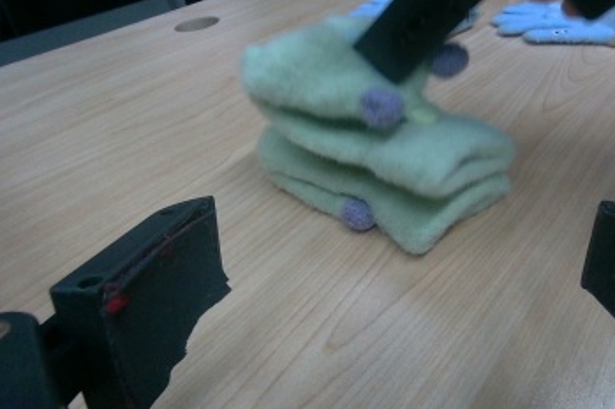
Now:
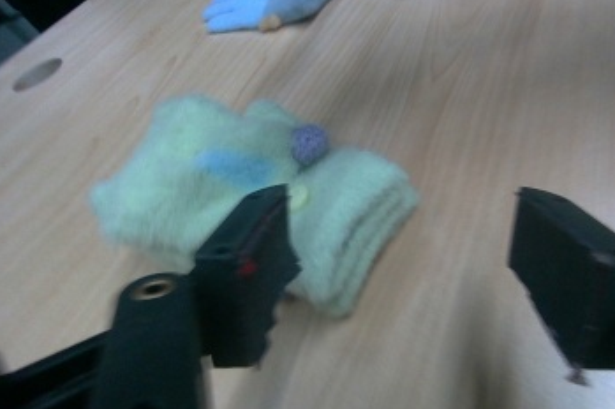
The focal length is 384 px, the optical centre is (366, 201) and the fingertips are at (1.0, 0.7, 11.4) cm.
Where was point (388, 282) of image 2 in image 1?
[463, 246]
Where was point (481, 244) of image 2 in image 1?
[559, 244]
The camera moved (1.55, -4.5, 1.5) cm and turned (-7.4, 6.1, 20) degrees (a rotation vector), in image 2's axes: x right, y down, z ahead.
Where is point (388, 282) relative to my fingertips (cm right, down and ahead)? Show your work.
Match in image 1: (463, 246)
Lens distortion: small
Corrected for the turn = (463, 246) rotated by (7.4, -6.1, -20) degrees = (422, 169)
Shift in y = 169 − 282 = -113 px
Pixels from centre = 169 − 201 = -32 px
Depth = (focal length × move down − pixels from centre × move ahead) / shift = (384 × (-4.5) − (-32) × 1.5) / (-113) = (-1728 − (-48)) / (-113) = -1680 / (-113) = 14.9 cm
Right of the camera = (x − centre x) × depth / focal length = (388 − 366) × 14.9 / 384 = 0.9 cm
Down from the camera = (y − centre y) × depth / focal length = (282 − 201) × 14.9 / 384 = 3.1 cm
Offset = (right, down, depth) − fingertips = (0.9, 3.1, 14.9) − (1.0, 0.7, 11.4) = (-0.1, 2.4, 3.5) cm
If I closed now, would that point be between the fingertips? no
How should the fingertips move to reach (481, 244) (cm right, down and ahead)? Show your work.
Match in image 1: (559, 244)
Lens distortion: small
Corrected for the turn = (559, 244) rotated by (7.4, -6.1, -20) degrees = (506, 136)
Shift in y = 136 − 244 = -108 px
Pixels from centre = 136 − 201 = -65 px
Depth = (focal length × move down − pixels from centre × move ahead) / shift = (384 × (-4.5) − (-65) × 1.5) / (-108) = (-1728 − (-97.5)) / (-108) = -1630.5 / (-108) = 15.1 cm
Right of the camera = (x − centre x) × depth / focal length = (481 − 366) × 15.1 / 384 = 4.5 cm
Down from the camera = (y − centre y) × depth / focal length = (244 − 201) × 15.1 / 384 = 1.7 cm
Offset = (right, down, depth) − fingertips = (4.5, 1.7, 15.1) − (1.0, 0.7, 11.4) = (3.5, 1.0, 3.7) cm
If I closed now, would that point be between the fingertips? no
